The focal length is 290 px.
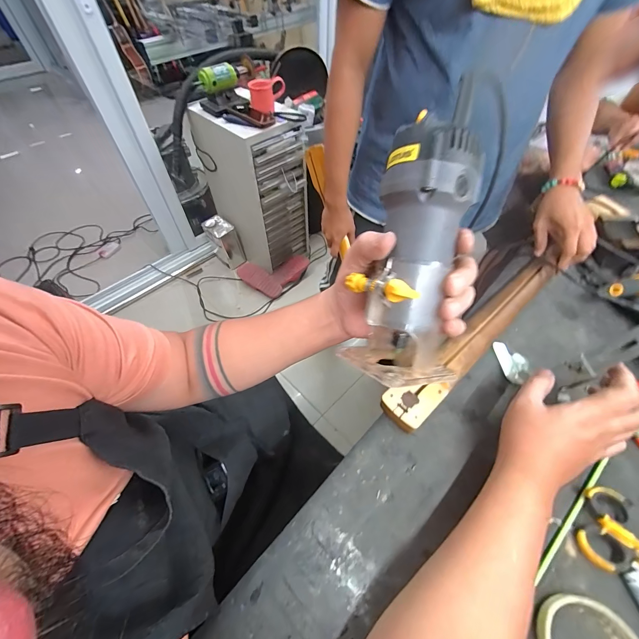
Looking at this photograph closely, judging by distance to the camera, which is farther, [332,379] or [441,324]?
[332,379]

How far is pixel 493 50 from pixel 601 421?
0.54 metres

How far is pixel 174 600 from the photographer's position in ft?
0.76

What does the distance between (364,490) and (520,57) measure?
665 mm

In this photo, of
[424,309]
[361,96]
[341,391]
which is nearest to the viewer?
[424,309]

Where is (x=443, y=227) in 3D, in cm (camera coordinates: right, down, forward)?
(10.2, -7.6, 24.2)

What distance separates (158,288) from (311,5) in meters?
1.75

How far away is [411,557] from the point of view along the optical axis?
1.011ft

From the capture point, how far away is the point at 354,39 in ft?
1.61

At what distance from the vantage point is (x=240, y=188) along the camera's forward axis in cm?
136.6

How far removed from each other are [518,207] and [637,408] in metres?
0.98

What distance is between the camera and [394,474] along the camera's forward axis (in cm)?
35.8

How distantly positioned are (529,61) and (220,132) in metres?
1.04

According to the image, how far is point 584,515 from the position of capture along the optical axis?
326 mm

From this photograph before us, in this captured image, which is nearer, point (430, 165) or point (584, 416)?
point (430, 165)

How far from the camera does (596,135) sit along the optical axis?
0.92 metres

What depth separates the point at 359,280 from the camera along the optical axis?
27.8 cm

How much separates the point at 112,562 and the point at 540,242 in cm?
73.7

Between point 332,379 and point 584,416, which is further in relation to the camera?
point 332,379

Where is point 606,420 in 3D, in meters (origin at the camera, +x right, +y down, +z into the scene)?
(0.299, 0.105, 0.308)

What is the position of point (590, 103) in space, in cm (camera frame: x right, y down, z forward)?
(48.1, -38.4, 52.4)

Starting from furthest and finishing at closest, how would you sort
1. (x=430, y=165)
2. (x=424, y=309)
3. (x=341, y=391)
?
(x=341, y=391) > (x=424, y=309) > (x=430, y=165)

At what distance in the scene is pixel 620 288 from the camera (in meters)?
0.47
